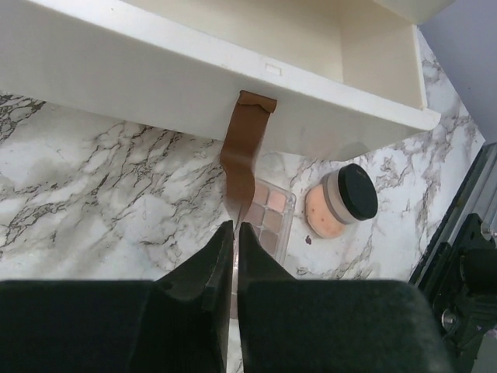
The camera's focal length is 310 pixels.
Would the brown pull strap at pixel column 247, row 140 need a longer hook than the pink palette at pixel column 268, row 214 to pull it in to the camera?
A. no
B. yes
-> A. no
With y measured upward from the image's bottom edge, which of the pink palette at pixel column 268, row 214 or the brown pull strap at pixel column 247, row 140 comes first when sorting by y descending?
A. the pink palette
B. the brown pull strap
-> B. the brown pull strap
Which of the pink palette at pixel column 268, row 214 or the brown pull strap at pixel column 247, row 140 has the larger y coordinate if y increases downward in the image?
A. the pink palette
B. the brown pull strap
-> A. the pink palette
